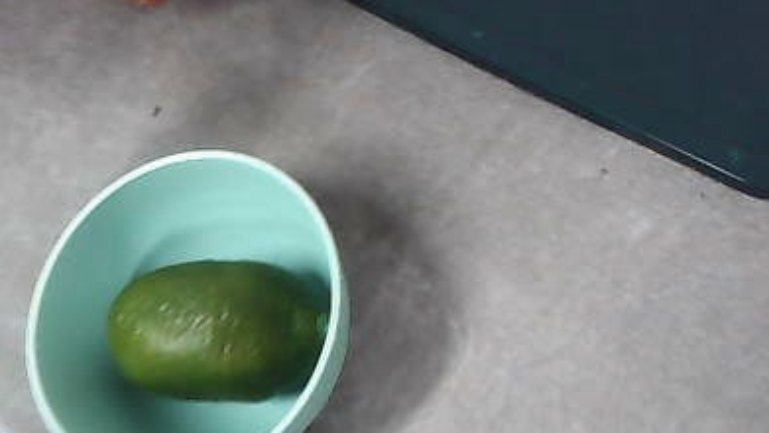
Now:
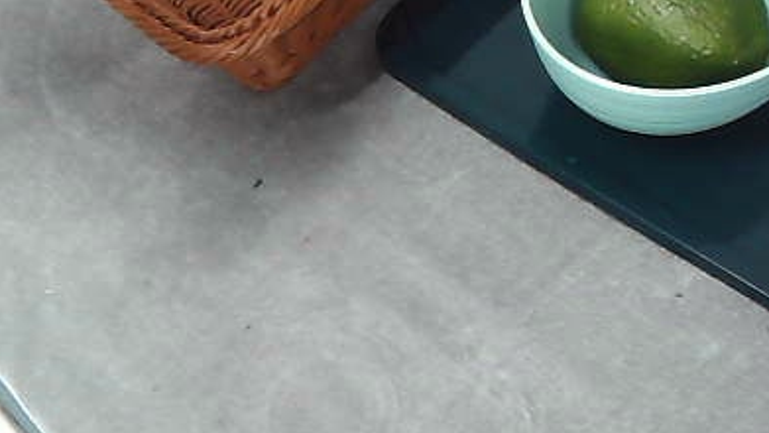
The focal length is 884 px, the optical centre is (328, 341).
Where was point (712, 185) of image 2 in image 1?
[633, 40]
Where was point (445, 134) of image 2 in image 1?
[344, 25]
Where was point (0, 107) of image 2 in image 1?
out of view
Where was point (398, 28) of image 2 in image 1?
out of view
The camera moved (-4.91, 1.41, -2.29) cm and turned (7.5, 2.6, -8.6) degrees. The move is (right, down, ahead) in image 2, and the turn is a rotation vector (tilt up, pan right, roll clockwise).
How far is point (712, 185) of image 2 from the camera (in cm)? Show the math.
Match in image 1: (633, 40)
Lens distortion: small
With the camera's turn undone = (633, 40) rotated by (-7.5, -2.6, 8.6) degrees = (611, 210)
Shift in x = 611 - 712 = -101 px
Pixels from centre = 611 - 328 = 283 px
Depth = (focal length * move right - pixels from centre * move ahead) / shift = (884 * (-4.91) - 283 * (-2.29)) / (-101) = (-4340.44 - (-648.07)) / (-101) = -3692.37 / (-101) = 36.6 cm
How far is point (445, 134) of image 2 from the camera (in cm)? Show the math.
Match in image 1: (344, 25)
Lens distortion: small
With the camera's turn undone = (344, 25) rotated by (-7.5, -2.6, 8.6) degrees = (341, 153)
Shift in x = 341 - 445 = -104 px
Pixels from centre = 341 - 328 = 13 px
Depth = (focal length * move right - pixels from centre * move ahead) / shift = (884 * (-4.91) - 13 * (-2.29)) / (-104) = (-4340.44 - (-29.77)) / (-104) = -4310.67 / (-104) = 41.4 cm
